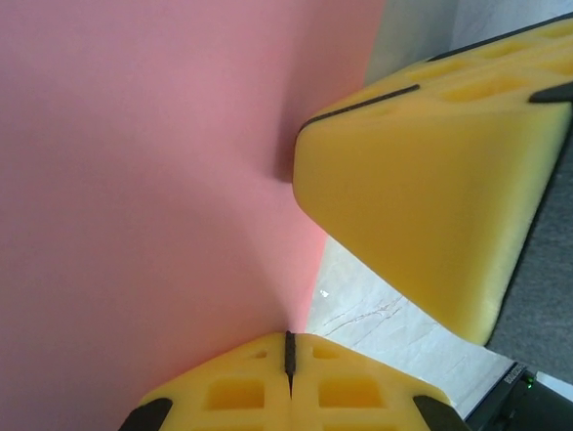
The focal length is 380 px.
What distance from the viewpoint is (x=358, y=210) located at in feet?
0.201

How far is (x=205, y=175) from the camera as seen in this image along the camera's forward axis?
6.2 centimetres

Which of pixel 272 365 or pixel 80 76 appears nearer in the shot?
pixel 80 76

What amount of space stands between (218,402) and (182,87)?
5.6cm

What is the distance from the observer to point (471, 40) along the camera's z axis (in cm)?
10.1

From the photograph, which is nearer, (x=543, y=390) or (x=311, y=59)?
(x=311, y=59)

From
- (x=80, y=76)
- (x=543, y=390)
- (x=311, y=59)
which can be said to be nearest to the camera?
(x=80, y=76)

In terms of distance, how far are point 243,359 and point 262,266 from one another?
0.062 ft

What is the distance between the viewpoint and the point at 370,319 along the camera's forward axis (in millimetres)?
122

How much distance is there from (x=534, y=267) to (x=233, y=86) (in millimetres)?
49

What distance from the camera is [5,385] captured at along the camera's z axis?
0.053 m

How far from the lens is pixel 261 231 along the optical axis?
0.075m

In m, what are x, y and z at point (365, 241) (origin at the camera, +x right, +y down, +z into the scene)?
(0.013, 0.004, 0.062)

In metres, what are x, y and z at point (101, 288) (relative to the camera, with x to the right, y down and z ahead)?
(-0.028, 0.011, 0.057)

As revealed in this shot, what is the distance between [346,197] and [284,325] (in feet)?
0.141

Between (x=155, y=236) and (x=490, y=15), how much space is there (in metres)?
0.105

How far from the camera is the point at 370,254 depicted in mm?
62

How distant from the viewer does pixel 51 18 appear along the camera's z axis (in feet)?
0.137

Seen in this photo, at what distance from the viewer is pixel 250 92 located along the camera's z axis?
2.44 inches

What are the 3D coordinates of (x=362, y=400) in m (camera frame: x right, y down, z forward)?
(0.014, 0.035, 0.072)

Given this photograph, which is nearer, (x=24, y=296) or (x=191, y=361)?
(x=24, y=296)

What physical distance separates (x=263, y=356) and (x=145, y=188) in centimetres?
4.3

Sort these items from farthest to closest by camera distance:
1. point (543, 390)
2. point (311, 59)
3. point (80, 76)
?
1. point (543, 390)
2. point (311, 59)
3. point (80, 76)
